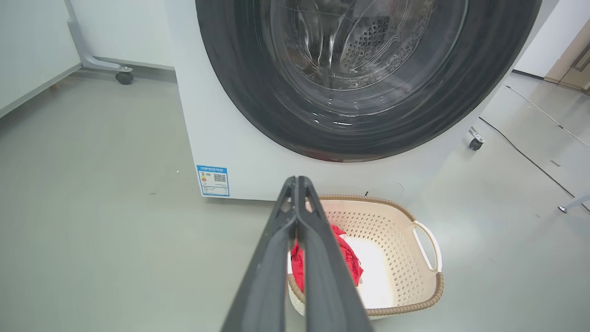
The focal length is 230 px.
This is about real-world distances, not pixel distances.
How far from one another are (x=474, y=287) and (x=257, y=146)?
69.6 centimetres

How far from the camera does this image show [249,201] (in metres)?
0.67

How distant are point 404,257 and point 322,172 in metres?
0.27

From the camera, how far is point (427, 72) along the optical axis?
15.85 inches

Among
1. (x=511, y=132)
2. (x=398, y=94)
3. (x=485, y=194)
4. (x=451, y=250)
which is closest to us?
(x=398, y=94)

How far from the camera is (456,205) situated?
0.83 meters

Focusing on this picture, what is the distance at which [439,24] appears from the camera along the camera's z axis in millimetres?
360

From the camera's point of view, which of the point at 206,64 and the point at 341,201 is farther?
the point at 341,201

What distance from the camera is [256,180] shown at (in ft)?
1.88

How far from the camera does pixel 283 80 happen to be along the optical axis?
39.7 centimetres

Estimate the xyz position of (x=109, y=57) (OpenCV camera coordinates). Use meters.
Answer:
(-0.887, -0.564, 1.017)

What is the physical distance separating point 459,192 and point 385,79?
0.72 metres

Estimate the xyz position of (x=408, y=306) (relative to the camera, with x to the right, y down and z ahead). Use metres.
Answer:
(0.199, 0.231, 0.390)

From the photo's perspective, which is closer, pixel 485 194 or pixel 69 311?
pixel 69 311

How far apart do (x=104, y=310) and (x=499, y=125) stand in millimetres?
2213

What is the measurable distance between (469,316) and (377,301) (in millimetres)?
255

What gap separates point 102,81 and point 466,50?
1376 millimetres

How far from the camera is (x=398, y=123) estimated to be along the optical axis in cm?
44.2

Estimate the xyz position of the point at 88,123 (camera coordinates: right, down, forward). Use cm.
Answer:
(-75.9, -19.2, 78.2)

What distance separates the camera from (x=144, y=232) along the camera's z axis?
1.778 feet

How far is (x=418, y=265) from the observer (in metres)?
0.47

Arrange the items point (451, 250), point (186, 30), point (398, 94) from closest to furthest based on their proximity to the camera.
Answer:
point (186, 30) → point (398, 94) → point (451, 250)

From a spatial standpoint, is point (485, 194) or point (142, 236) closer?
point (142, 236)
